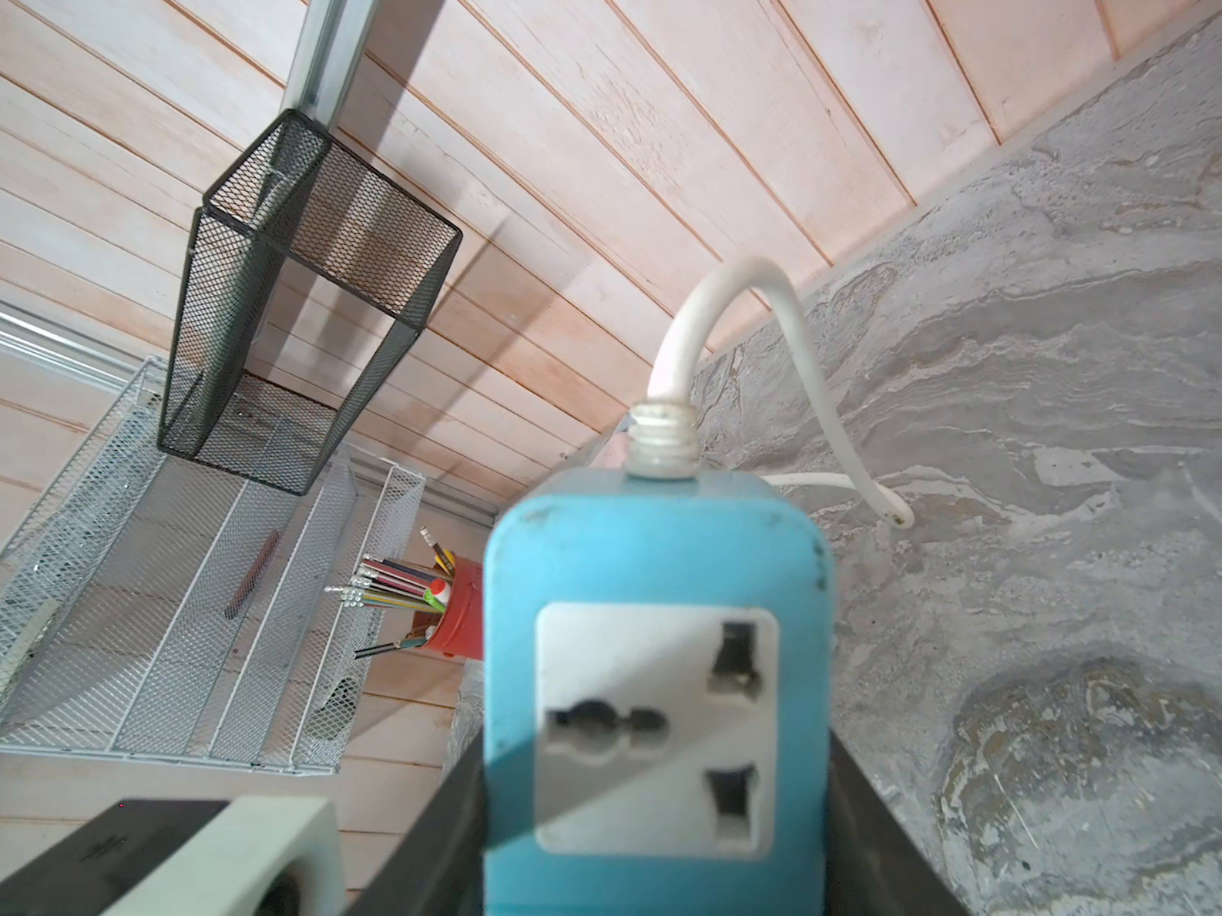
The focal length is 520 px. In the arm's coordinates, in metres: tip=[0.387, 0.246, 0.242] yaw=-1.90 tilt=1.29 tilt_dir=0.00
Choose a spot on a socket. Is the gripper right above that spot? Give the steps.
Socket: pixel (656, 724)
Where the gripper would land: (1079, 827)
Gap right in the image ≈ 0.026 m, ignoring height (the point only appears left of the landing spot because of the viewpoint)
Gap up in the image ≈ -0.005 m, ignoring height (the point only appears above the landing spot because of the viewpoint)
Image right, in the arm's axes = (cos(yaw), sin(yaw)) = (cos(-1.90), sin(-1.90)) = (-0.323, -0.946)
Image up, in the arm's axes = (-sin(yaw), cos(yaw)) = (0.946, -0.323)
Move = gap right × image right + gap up × image up = 0.026 × (-0.323, -0.946) + (-0.005) × (0.946, -0.323) = (-0.013, -0.023) m
Goal = tip + move = (0.387, 0.246) + (-0.013, -0.023) = (0.374, 0.223) m
Length of the move = √((-0.013)² + (-0.023)²) = 0.026 m
Lined up (within 0.02 m)? 0.026 ≥ 0.02, so no
